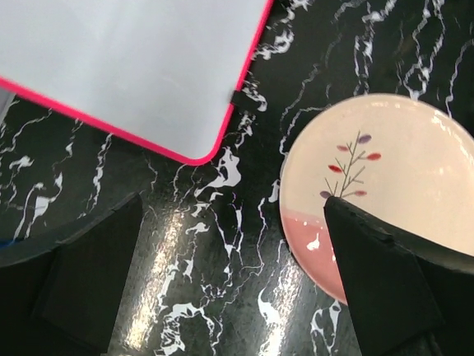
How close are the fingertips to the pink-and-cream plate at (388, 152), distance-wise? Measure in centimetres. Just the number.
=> 22.7
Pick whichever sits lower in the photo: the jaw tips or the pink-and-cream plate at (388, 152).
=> the jaw tips
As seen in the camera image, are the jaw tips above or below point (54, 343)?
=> above
